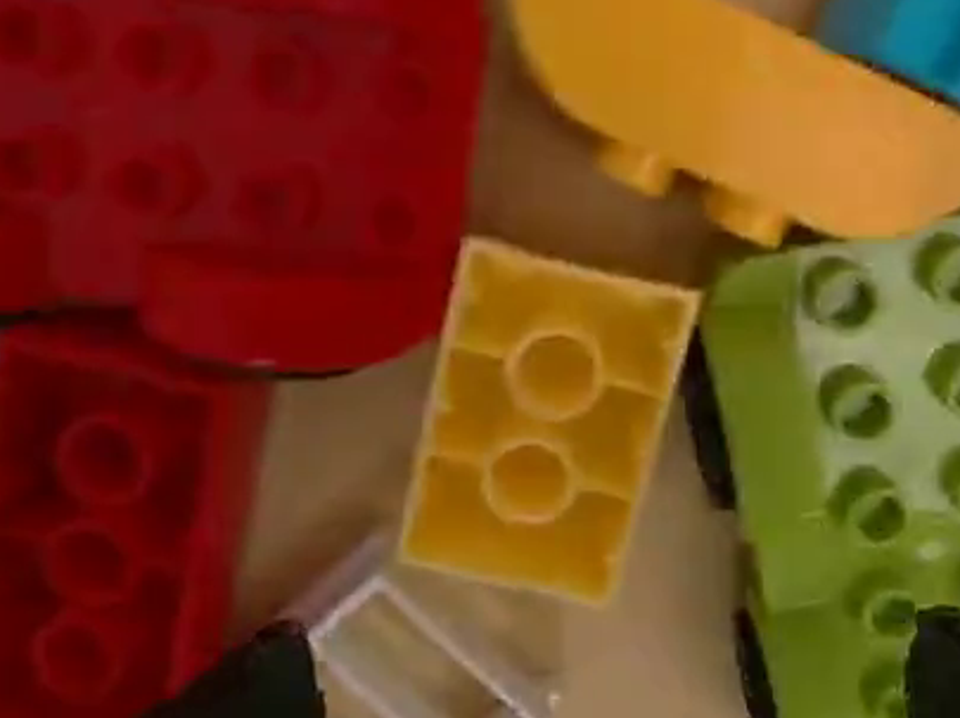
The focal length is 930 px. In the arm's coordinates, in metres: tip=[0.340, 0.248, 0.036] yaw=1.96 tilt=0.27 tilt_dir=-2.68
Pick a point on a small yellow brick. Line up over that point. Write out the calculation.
Small yellow brick: pixel (551, 420)
Going straight down, the gripper lands at: (622, 525)
Error right in the image ≈ -0.010 m
Error up in the image ≈ 0.016 m
Image right, in the arm's axes = (cos(yaw), sin(yaw)) = (cos(1.96), sin(1.96)) = (-0.379, 0.925)
Image up, in the arm's axes = (-sin(yaw), cos(yaw)) = (-0.925, -0.379)
Move = error right * image right + error up * image up = -0.010 * (-0.379, 0.925) + 0.016 * (-0.925, -0.379) = (-0.011, -0.015) m
Goal = tip + move = (0.340, 0.248) + (-0.011, -0.015) = (0.329, 0.233) m
Length of the move = sqrt((-0.011)^2 + (-0.015)^2) = 0.019 m
Lined up before the move (within 0.02 m)? 0.019 < 0.02, so yes
